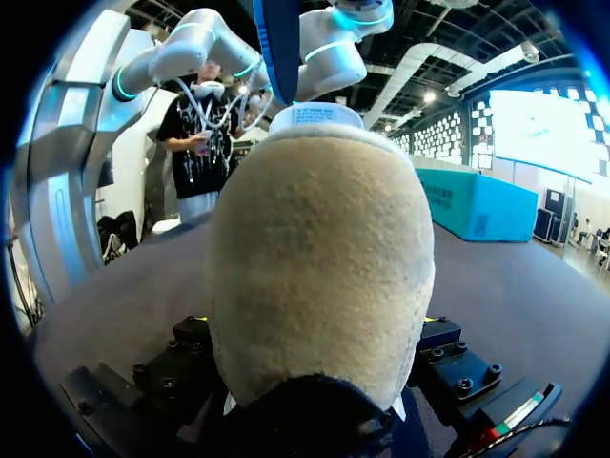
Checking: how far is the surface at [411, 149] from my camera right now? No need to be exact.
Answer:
621 centimeters
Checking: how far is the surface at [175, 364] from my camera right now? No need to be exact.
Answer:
4 centimeters
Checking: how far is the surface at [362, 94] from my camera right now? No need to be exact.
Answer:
546 centimeters
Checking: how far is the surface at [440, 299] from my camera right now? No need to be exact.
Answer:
17 centimeters
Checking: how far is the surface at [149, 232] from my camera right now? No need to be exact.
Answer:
208 centimeters
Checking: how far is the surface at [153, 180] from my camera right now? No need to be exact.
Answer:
200 centimeters
